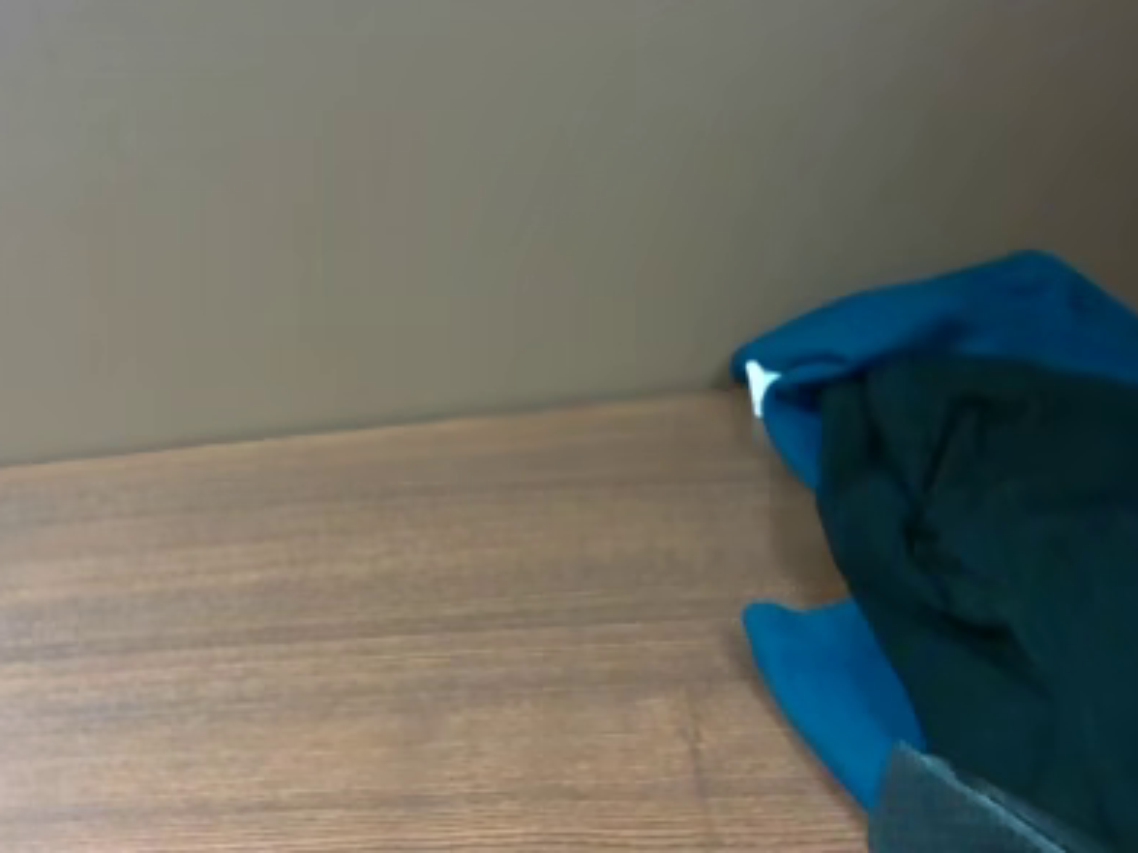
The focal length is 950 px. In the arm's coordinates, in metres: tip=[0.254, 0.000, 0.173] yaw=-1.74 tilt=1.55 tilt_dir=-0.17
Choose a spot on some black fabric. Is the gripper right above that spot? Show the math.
Black fabric: pixel (1104, 535)
Where the gripper would land: below the picture
Error right in the picture ~ 0.215 m
Error up in the picture ~ 0.211 m
Picture right, in the arm's axes = (cos(yaw), sin(yaw)) = (cos(-1.74), sin(-1.74)) = (-0.168, -0.986)
Picture up, in the arm's axes = (-sin(yaw), cos(yaw)) = (0.986, -0.168)
Move = error right * picture right + error up * picture up = 0.215 * (-0.168, -0.986) + 0.211 * (0.986, -0.168) = (0.172, -0.247) m
Goal = tip + move = (0.254, 0.000) + (0.172, -0.247) = (0.426, -0.247) m
Length of the move = sqrt(0.172**2 + (-0.247)**2) = 0.301 m
Lined up (within 0.02 m)? 0.301 >= 0.02, so no
